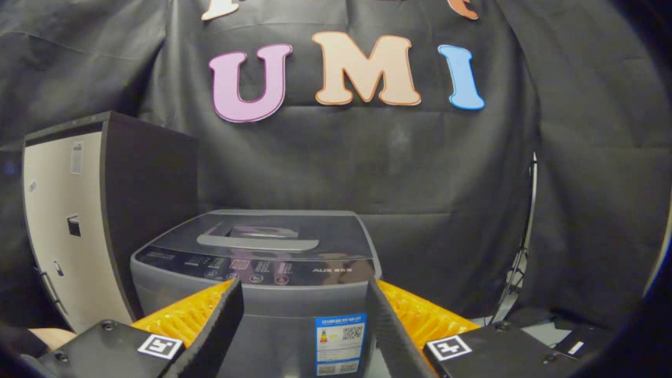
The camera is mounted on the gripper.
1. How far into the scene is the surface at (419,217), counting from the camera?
Depth: 77.3 cm.
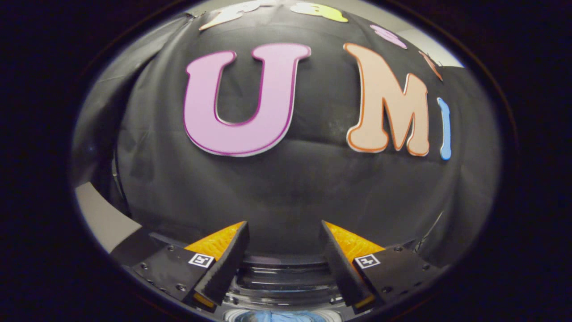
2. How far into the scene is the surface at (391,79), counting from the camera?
Depth: 21.8 cm.
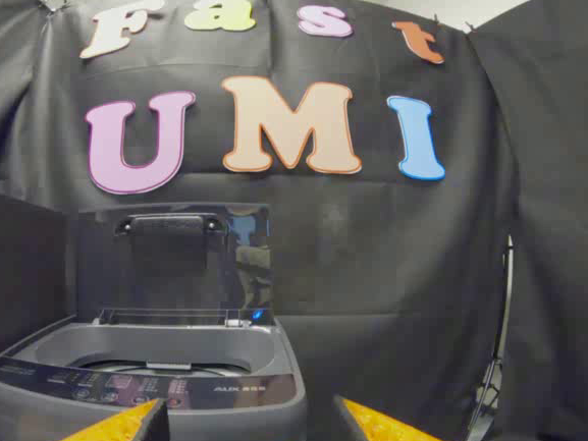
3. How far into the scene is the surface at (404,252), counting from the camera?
Depth: 81.3 cm.
